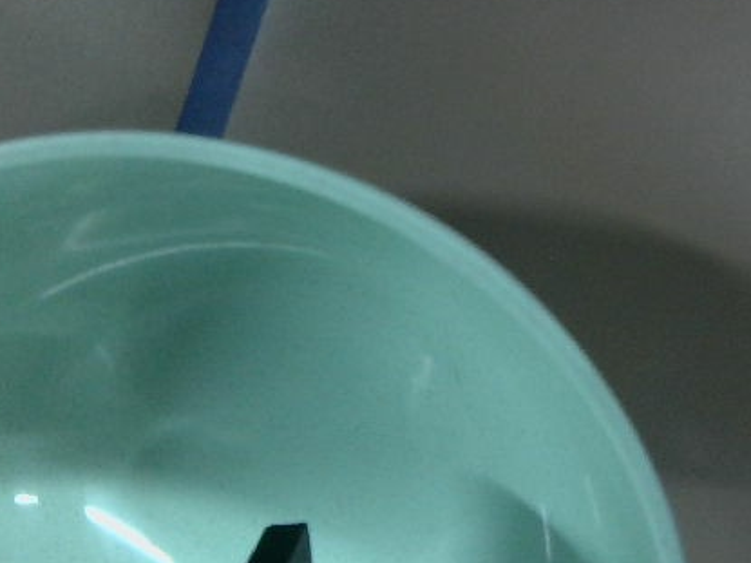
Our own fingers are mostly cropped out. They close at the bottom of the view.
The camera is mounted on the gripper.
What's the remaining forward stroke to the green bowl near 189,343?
It's 0.027 metres.
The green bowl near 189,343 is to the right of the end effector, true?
No
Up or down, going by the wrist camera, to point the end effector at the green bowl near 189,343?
The gripper should go up.
